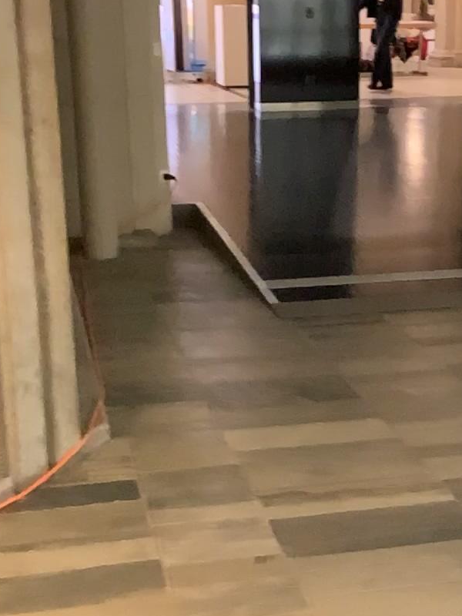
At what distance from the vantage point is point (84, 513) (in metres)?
3.70

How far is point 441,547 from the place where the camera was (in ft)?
11.1

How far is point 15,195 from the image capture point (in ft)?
12.5

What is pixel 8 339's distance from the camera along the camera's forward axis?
386 cm

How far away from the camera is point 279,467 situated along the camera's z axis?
158 inches

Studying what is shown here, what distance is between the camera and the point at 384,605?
307 centimetres

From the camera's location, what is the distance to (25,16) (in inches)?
148
